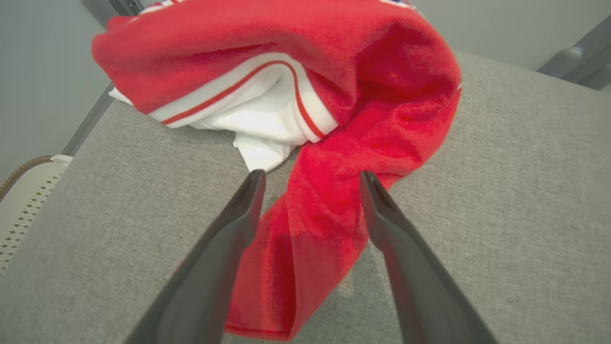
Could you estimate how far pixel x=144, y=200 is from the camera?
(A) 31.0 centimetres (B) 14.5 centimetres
B
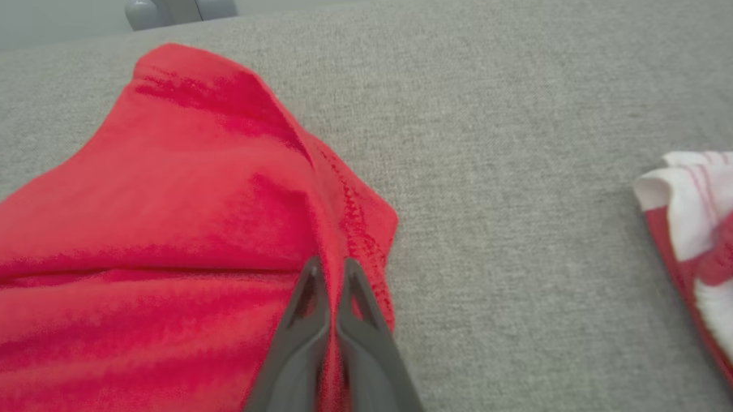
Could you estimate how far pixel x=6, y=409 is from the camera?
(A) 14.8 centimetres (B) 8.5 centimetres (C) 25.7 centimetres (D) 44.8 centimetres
B
